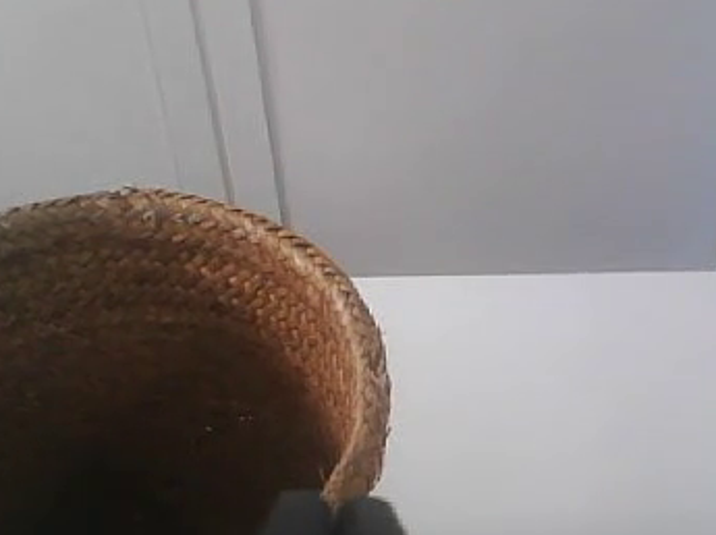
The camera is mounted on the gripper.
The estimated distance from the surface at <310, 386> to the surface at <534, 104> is 0.75 m.
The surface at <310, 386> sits 0.45 m from the camera.
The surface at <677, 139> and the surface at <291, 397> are 0.81 m apart.
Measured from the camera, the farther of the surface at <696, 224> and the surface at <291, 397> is the surface at <696, 224>.
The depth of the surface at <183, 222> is 0.46 m.
